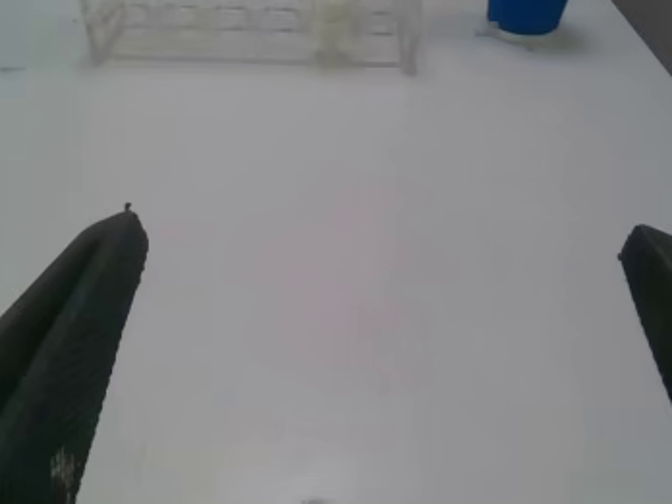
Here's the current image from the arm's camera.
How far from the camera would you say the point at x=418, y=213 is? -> 352mm
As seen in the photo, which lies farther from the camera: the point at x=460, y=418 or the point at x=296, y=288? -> the point at x=296, y=288
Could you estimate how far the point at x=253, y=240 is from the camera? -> 331mm
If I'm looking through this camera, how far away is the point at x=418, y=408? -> 259mm
